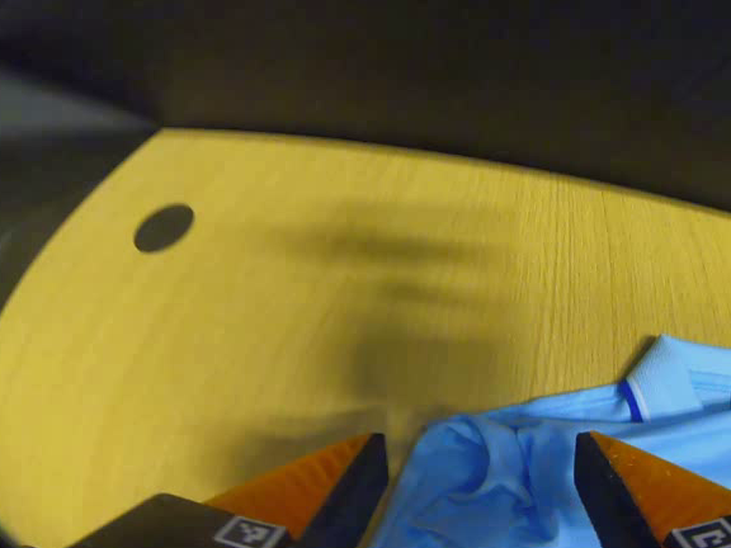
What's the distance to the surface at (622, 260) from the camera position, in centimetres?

23.2 cm

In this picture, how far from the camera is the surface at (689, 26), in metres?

0.111 m

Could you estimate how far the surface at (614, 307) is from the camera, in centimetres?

21.1 cm

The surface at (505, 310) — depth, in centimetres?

22.4 cm

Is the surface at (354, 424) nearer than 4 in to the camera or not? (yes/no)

No

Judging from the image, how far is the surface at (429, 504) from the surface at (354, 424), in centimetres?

5.9 cm

